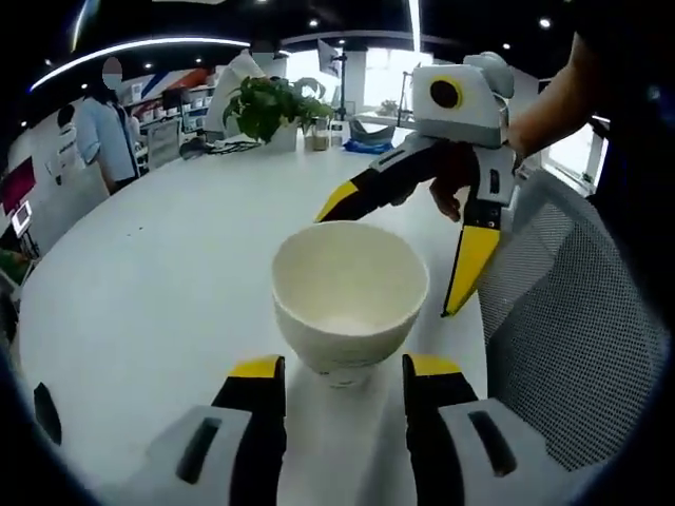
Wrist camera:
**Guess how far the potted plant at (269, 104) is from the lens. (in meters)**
The camera is 0.553 m from the potted plant at (269, 104).

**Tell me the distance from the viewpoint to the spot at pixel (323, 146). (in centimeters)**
It's about 74.4 cm away.

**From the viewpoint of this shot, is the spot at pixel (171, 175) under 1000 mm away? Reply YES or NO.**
YES

